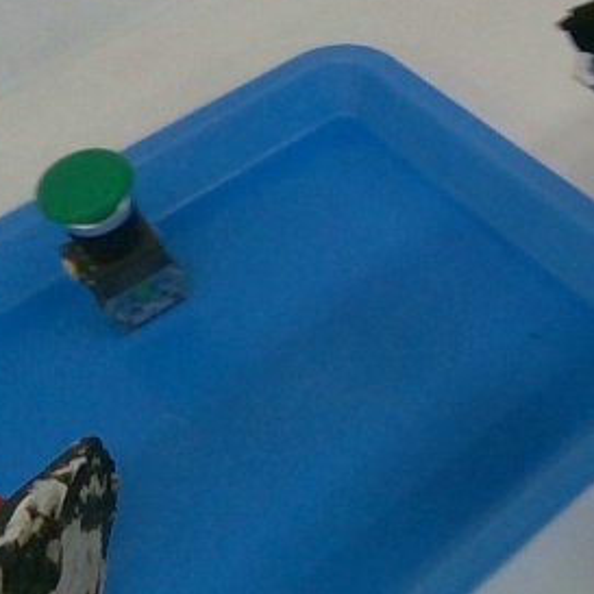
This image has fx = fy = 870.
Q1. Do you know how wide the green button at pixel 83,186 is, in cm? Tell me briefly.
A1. The breadth of the green button at pixel 83,186 is about 3.6 cm.

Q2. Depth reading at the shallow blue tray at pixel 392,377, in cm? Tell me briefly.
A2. The z-distance from the camera to the shallow blue tray at pixel 392,377 is 35.8 cm.

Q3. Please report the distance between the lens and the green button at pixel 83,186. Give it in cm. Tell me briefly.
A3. The camera sees the green button at pixel 83,186 at a depth of 33.4 cm.

